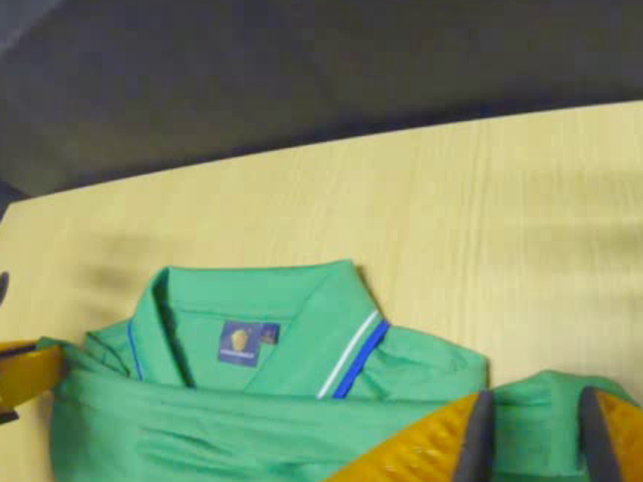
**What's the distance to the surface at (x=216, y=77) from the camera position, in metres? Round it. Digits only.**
0.29

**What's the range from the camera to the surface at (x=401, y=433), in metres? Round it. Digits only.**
0.12

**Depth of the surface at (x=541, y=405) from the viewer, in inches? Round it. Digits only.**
6

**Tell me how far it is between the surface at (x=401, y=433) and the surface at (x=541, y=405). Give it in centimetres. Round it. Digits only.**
6

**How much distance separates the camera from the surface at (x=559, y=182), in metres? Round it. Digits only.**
0.21

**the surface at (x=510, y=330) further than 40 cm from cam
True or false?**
False.

